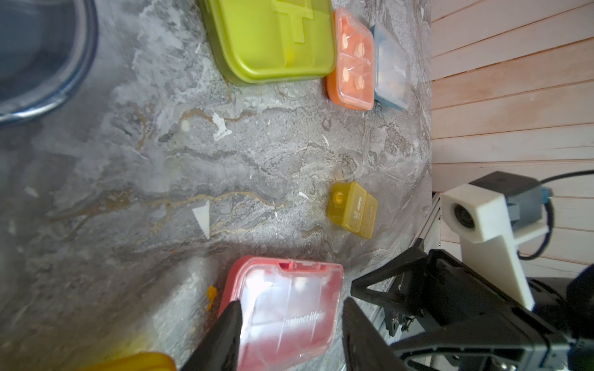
Prompt: Left of the end effector or right of it, where's the yellow box at (351, 211)?
Response: right

Prompt: How far forward is the yellow box at (351, 211), measured from the fingertips along where the gripper points?
Response: 93 millimetres

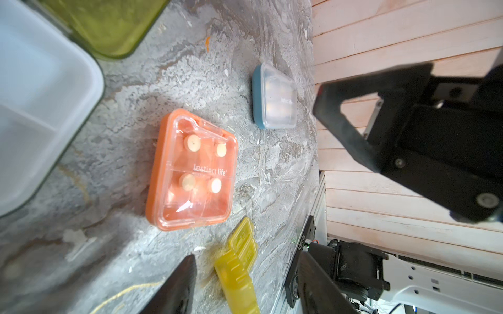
Prompt: Left of the end effector or right of it, where's the lid at (191, 191)?
Response: left

Prompt: How far forward is the lid at (191, 191), measured from the fingertips along where the gripper points?
Response: 33 millimetres

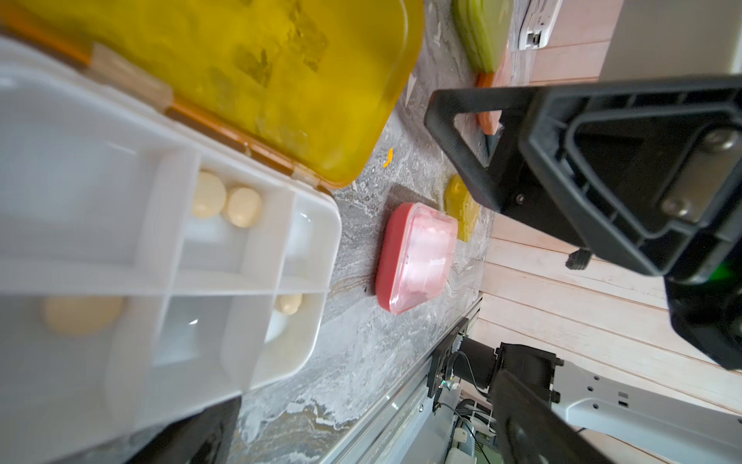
Prompt: Left of the end effector or right of it, where's the white tray at (101, 165)?
Response: left

